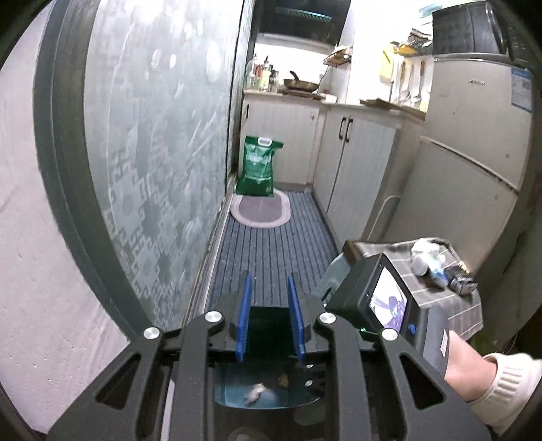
Question: Need the farther of the crumpled white wad at [425, 248] and the crumb at [283, 381] from the camera.
Answer: For the crumpled white wad at [425, 248] versus the crumb at [283, 381], the deeper object is the crumb.

Question: Tell me the distance from the viewpoint to the small white bottle at [437, 271]. Answer in millimetres.
Answer: From the lens, the small white bottle at [437, 271] is about 269 mm away.

Question: What's the distance to the oval grey rug at [260, 207] from the camera position in millimetres?
Answer: In this image, the depth of the oval grey rug at [260, 207] is roughly 1346 mm.

Question: Does the camera see the checked grey cloth at [440, 299] from a shorter distance than the green printed sack at [258, 166]?
Answer: yes

Question: The white scrap at [254, 394] is it farther from camera than the spot at pixel [154, 285]?
Answer: yes

Question: For the spot at pixel [316, 77] and the spot at pixel [359, 165], which is farther from the camera?
Answer: Ranking the spot at pixel [316, 77] and the spot at pixel [359, 165] by depth, the farther comes out as the spot at pixel [316, 77].

